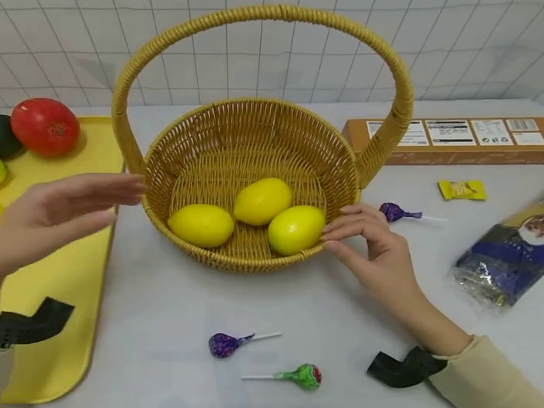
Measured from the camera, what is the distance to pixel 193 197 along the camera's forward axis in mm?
482

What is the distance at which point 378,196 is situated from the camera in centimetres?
50.4

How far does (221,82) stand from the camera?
560 millimetres

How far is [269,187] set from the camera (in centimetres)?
44.8

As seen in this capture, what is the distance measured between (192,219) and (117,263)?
12.3cm

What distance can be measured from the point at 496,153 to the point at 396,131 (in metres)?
0.271

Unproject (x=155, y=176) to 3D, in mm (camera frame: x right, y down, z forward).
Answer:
(-145, -37, 448)

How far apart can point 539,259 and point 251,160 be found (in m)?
0.365

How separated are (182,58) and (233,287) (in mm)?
354

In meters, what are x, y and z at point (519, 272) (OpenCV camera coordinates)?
(0.271, 0.085, 0.428)

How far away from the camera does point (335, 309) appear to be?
418 millimetres

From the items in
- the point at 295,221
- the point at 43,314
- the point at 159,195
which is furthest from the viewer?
the point at 159,195

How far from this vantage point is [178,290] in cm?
41.7

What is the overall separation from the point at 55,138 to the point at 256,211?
29.0 centimetres

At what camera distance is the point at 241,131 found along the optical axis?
0.519 metres

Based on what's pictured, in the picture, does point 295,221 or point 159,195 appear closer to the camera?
point 295,221

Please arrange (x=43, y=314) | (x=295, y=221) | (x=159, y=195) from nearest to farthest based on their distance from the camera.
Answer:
1. (x=43, y=314)
2. (x=295, y=221)
3. (x=159, y=195)

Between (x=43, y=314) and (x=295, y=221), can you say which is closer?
(x=43, y=314)

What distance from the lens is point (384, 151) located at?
0.365 meters

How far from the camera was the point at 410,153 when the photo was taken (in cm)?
52.8

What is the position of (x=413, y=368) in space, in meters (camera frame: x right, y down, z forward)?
(0.136, 0.176, 0.360)

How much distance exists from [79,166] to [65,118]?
0.075 metres
